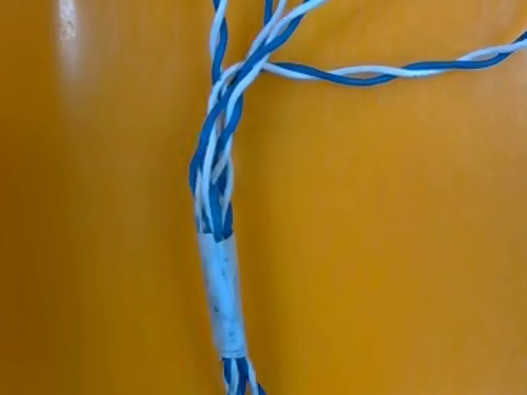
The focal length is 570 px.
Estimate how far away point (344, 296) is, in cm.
10.6
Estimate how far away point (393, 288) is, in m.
0.106
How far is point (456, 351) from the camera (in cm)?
10.7
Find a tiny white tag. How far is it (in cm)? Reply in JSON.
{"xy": [220, 266], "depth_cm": 9.8}
